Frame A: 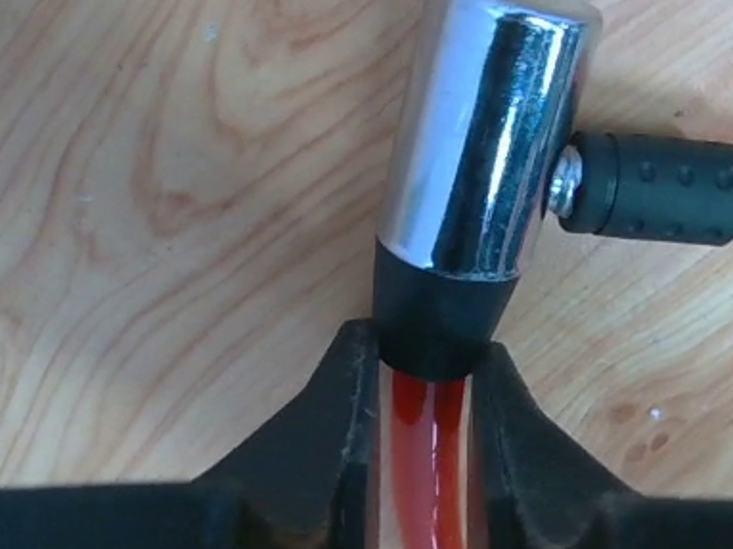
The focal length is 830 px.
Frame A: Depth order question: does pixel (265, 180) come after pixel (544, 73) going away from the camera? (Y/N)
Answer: Y
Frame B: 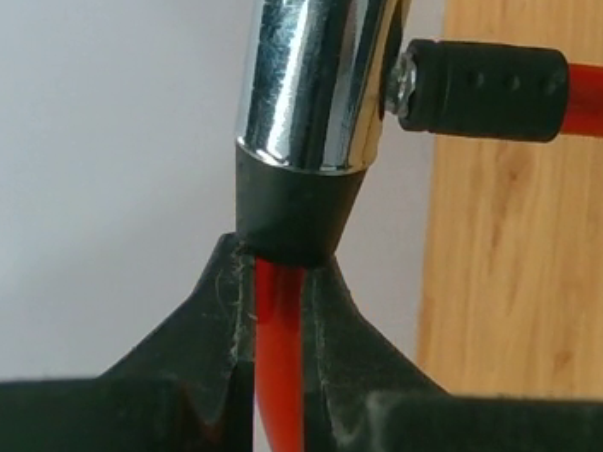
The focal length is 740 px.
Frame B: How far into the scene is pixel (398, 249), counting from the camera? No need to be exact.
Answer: 78cm
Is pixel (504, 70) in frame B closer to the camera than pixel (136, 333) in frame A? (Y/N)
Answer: Y
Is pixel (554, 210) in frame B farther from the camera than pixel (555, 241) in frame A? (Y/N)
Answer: Y
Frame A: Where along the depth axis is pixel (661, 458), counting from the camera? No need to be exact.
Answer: 16cm
